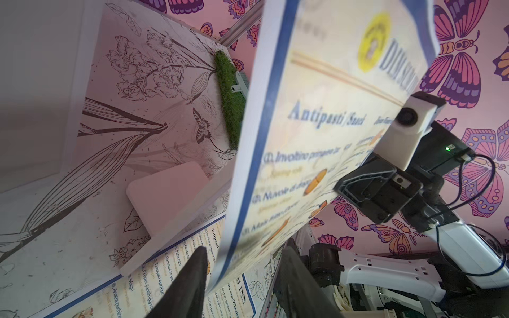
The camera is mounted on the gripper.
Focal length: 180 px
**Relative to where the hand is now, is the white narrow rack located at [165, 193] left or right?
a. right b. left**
b

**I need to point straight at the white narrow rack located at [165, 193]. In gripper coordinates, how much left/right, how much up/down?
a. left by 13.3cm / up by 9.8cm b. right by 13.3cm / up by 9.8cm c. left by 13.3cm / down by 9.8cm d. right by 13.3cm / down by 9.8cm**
c

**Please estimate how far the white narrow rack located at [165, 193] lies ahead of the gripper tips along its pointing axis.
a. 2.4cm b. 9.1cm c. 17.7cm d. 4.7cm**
c

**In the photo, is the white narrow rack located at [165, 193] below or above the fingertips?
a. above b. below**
a

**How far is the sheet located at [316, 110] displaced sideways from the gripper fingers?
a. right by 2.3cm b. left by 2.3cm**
a

